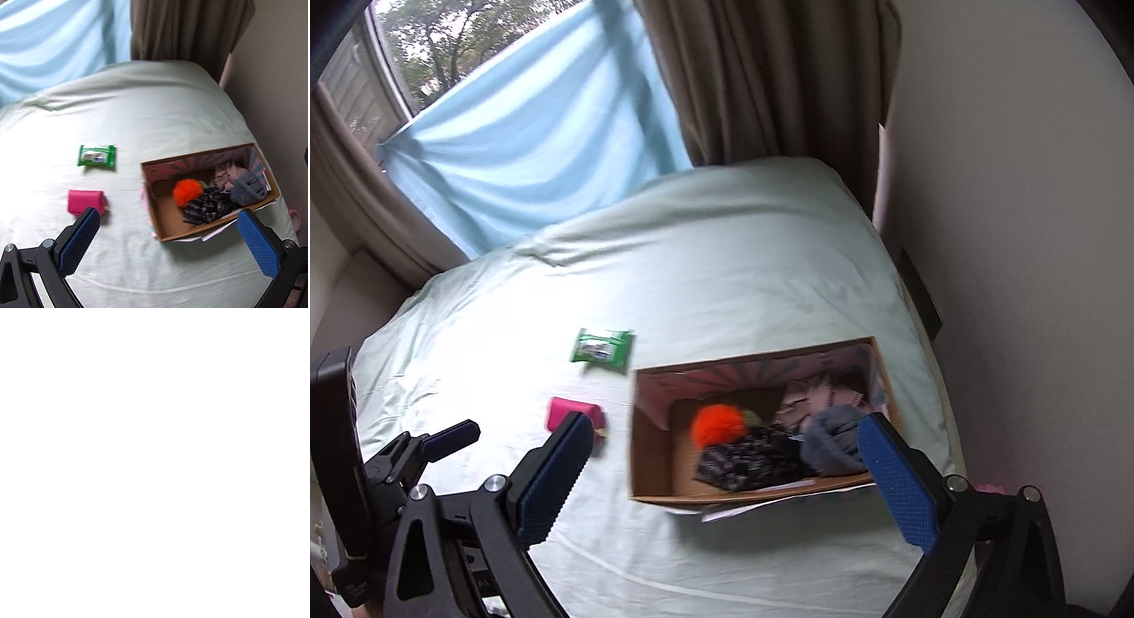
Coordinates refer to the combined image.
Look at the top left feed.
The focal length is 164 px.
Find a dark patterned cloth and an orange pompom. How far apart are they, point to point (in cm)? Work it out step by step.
Dark patterned cloth: at (206, 208), depth ≈ 34.4 cm
Orange pompom: at (187, 192), depth ≈ 36.3 cm
Difference across the image ≈ 5.5 cm
Depth difference = 36.3 - 34.4 = 1.9 cm
Distance = √(difference across the image² + depth difference²) = √(5.5² + 1.9²) = 5.8 cm
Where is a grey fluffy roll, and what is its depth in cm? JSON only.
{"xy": [247, 187], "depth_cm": 34.3}
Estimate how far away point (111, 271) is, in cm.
31.2
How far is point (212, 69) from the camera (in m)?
0.80
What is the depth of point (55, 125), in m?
0.48
